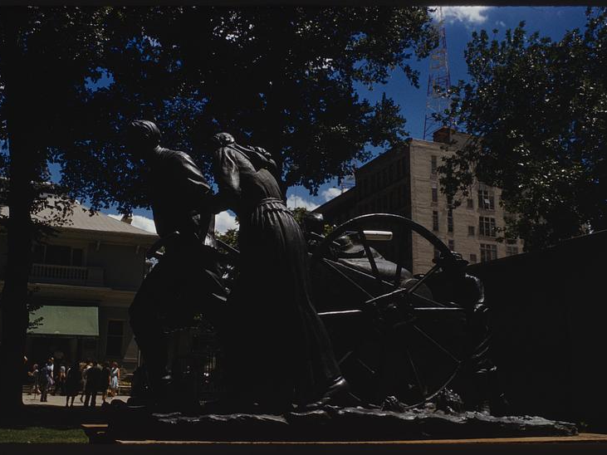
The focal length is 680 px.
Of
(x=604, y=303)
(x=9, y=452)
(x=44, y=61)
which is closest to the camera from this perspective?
(x=9, y=452)

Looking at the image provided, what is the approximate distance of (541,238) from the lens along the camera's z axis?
20.9 metres

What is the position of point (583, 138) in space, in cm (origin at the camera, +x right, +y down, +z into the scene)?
(822, -262, 2017)

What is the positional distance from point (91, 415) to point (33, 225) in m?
4.79

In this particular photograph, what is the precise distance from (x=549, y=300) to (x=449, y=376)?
3.35m

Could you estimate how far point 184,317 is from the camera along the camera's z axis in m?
6.68

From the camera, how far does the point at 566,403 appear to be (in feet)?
31.9

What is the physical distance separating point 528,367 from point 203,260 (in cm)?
606

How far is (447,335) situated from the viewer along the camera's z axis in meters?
7.51

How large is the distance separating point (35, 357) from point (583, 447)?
31.3 m

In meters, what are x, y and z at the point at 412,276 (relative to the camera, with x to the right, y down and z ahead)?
(1.28, 0.57, 8.04)

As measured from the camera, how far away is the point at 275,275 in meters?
5.78

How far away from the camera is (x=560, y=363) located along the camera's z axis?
9925mm

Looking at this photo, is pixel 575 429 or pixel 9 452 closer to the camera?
pixel 9 452

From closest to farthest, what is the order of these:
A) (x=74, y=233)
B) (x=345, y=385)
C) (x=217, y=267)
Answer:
(x=345, y=385) → (x=217, y=267) → (x=74, y=233)

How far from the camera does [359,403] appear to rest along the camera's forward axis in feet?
19.2

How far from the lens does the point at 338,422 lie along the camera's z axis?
16.9 ft

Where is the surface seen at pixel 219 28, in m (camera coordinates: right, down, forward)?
(-2.34, -5.55, 19.00)

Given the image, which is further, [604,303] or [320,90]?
[320,90]

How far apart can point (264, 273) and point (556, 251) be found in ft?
18.5

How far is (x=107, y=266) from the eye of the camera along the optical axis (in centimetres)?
3591

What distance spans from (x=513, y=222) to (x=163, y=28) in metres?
12.7
